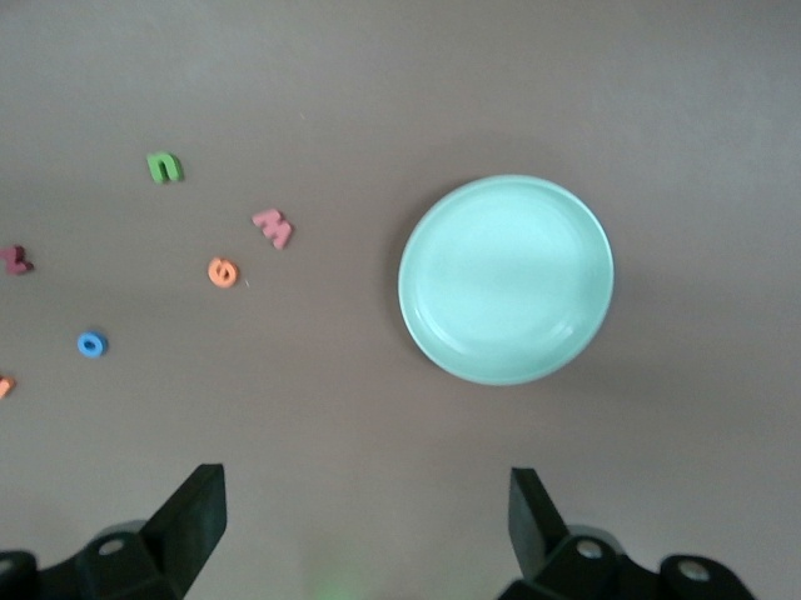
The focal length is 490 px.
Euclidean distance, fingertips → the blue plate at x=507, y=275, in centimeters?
33.1 centimeters
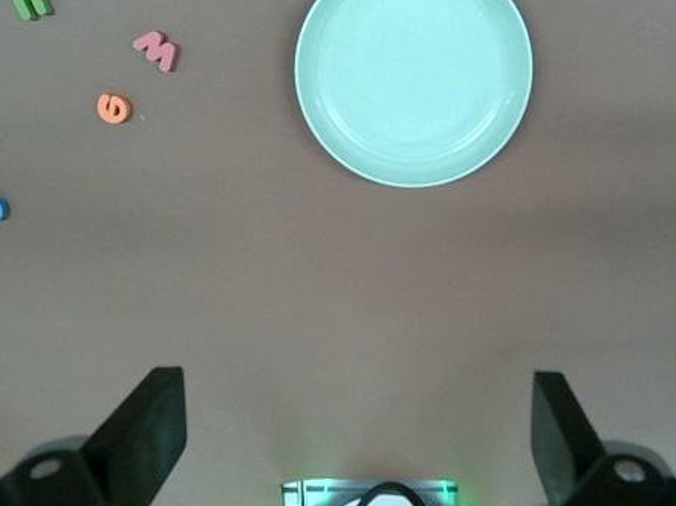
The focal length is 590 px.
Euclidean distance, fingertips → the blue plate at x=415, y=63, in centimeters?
38.0 centimeters
